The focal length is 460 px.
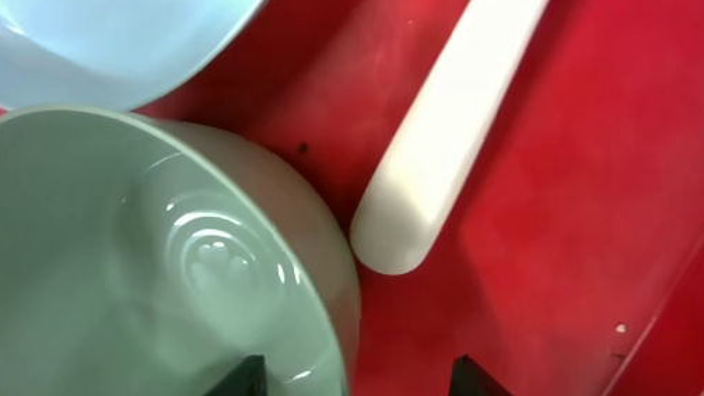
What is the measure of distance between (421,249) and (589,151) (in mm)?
45

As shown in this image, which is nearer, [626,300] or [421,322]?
[626,300]

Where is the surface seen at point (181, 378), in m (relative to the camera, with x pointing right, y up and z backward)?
(-0.061, -0.065, -0.161)

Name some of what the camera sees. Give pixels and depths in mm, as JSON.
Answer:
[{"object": "white spoon", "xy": [454, 129], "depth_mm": 100}, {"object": "pale green bowl", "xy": [98, 283], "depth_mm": 150}]

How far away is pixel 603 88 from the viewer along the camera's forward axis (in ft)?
0.330

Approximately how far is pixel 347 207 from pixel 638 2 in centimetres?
8.3

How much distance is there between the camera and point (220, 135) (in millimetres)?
115

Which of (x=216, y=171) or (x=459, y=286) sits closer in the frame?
(x=216, y=171)

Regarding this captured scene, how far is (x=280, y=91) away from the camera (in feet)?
0.414

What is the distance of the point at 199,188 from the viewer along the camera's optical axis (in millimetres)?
138

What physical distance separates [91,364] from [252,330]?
5.4 cm

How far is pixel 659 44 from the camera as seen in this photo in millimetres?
95

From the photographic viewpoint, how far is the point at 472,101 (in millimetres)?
98

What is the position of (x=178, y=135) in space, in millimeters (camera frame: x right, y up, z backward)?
(-35, 13, -92)

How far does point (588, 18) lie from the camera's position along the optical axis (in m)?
0.098

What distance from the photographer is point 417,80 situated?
0.113 metres

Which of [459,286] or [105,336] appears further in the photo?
[105,336]

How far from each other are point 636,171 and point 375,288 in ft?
0.241
